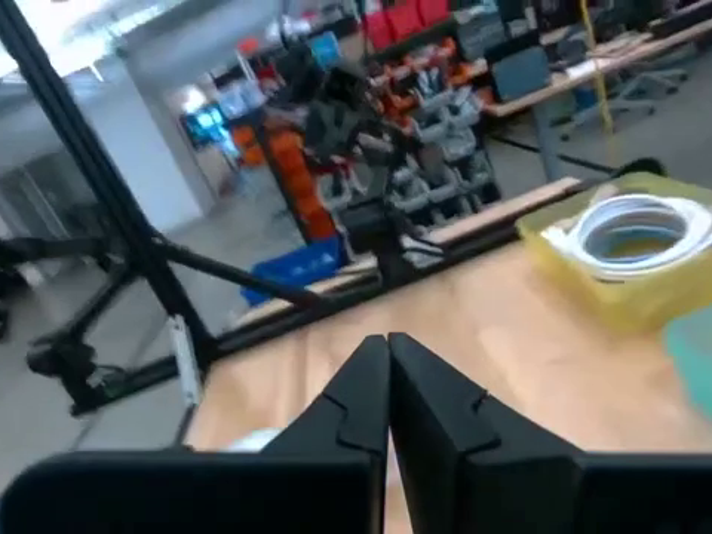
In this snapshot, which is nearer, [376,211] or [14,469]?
[376,211]

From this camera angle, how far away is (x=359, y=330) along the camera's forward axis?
73.8 centimetres

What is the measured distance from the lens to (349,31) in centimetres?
225.2

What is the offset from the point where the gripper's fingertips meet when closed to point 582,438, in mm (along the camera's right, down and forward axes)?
(186, 127, 305)

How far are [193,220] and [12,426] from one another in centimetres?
290.8

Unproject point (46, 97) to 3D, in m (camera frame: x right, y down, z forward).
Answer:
(-0.435, -0.239, 0.655)

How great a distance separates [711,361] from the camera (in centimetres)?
39.8

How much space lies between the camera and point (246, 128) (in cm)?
275.5

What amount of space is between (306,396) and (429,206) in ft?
6.395

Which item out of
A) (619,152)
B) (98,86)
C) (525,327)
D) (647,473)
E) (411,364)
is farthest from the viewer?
(98,86)

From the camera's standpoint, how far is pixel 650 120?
362.4 cm

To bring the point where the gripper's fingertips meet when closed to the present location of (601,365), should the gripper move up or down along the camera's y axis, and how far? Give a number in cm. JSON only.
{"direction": "down", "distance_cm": 7.8}

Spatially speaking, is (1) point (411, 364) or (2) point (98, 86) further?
(2) point (98, 86)

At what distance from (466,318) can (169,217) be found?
525.3 centimetres

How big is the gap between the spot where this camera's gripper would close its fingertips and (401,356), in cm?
1.9

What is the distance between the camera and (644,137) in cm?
337.7

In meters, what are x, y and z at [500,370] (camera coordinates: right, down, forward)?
(0.158, 0.113, 0.534)

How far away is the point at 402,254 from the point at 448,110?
1707mm

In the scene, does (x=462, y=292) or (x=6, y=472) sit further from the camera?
(x=6, y=472)

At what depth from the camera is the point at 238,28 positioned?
491.6cm

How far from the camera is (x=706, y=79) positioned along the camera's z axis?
3977mm

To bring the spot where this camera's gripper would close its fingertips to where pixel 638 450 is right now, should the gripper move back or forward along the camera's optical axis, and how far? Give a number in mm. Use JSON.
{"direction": "forward", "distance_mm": 292}

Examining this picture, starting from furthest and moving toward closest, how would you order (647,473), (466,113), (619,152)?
1. (619,152)
2. (466,113)
3. (647,473)

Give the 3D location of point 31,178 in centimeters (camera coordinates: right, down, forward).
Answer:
(-325.5, -88.6, 466.9)

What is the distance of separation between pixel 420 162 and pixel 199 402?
1959 mm

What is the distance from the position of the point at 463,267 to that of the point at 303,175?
2.107 meters

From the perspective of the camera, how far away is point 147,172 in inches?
205.11
